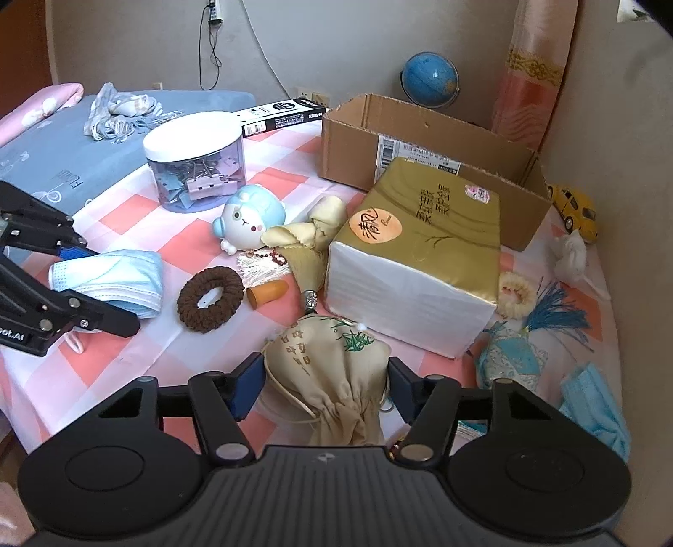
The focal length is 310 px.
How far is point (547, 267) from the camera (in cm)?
25.3
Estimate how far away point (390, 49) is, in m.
0.951
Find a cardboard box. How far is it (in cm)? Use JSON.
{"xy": [358, 147], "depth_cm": 26.6}
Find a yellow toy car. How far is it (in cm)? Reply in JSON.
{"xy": [576, 205], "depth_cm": 29.7}
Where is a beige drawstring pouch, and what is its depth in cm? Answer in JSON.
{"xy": [328, 367], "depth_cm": 13.2}
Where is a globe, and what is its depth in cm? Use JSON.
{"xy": [428, 76], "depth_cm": 81.9}
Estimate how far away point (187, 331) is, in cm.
18.5
